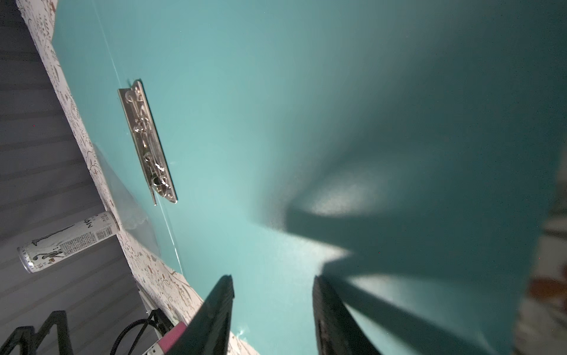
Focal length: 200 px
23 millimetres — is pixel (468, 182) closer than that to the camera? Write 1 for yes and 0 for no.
0

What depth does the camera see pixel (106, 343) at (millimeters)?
Somewhere near 582 millimetres.

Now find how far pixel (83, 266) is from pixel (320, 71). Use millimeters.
I get 754 millimetres.

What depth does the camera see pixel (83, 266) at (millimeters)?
Pixel (83, 266) sits about 535 millimetres away.

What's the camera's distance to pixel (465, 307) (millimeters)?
I'd estimate 62 millimetres.

